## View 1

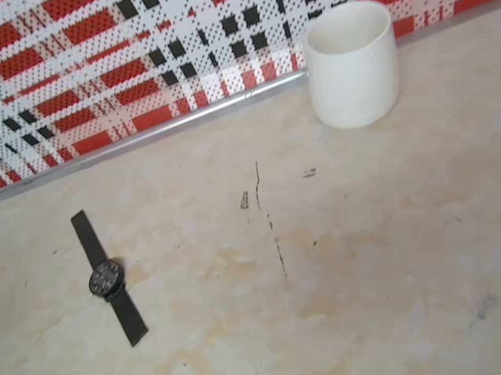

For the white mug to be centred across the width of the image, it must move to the left.
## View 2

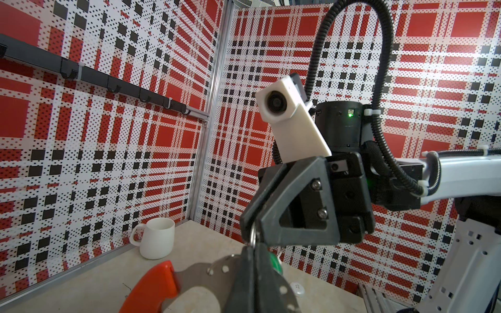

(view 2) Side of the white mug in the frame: left.
